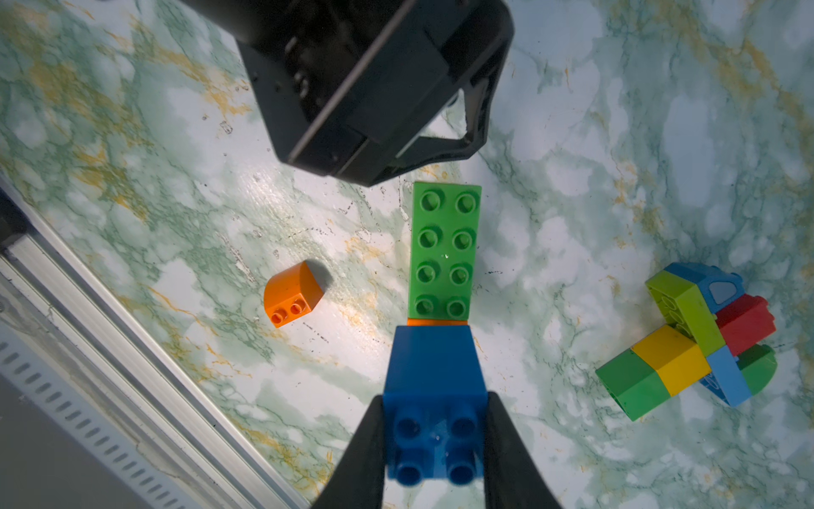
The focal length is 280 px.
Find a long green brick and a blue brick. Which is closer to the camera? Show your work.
Long green brick: at (444, 250), depth ≈ 12.8 cm
Blue brick: at (434, 374), depth ≈ 9.0 cm
Depths: 9.0 < 12.8
Answer: blue brick
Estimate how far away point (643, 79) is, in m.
0.210
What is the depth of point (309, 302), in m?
0.213
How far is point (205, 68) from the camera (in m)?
0.193
